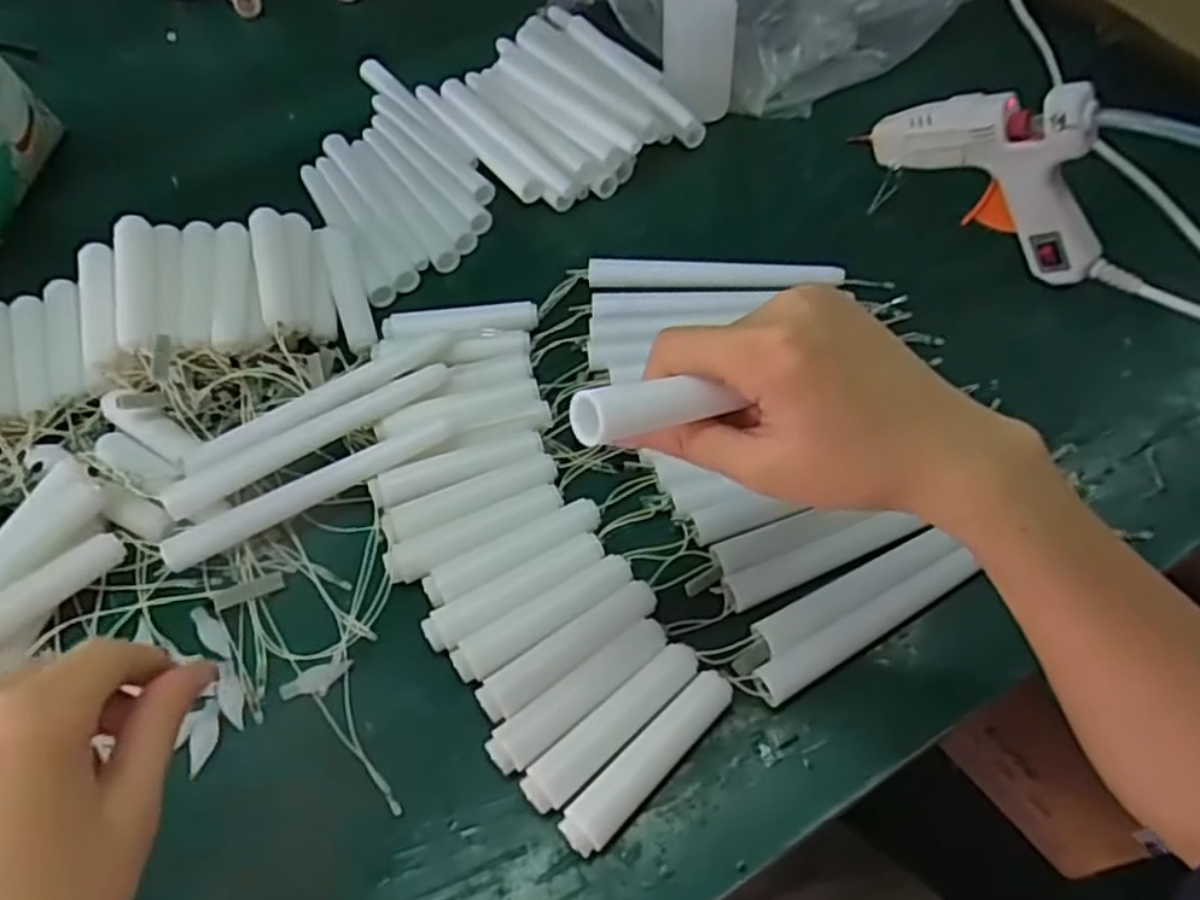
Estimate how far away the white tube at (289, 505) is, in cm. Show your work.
Opposite edges: (162, 560), (453, 425)
Real span: about 16.0 cm
Apparent span = sqrt((453 - 162)^2 + (560 - 425)^2) = 321 px
Focal length: about 810 px
Distance = focal length * real span / apparent span = 810 * 16.0 / 321 = 40.4 cm
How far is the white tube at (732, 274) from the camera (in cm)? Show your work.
Opposite edges: (587, 273), (845, 273)
Real span: about 15.4 cm
Apparent span = 845 - 587 = 258 px
Distance = focal length * real span / apparent span = 810 * 15.4 / 258 = 48.3 cm
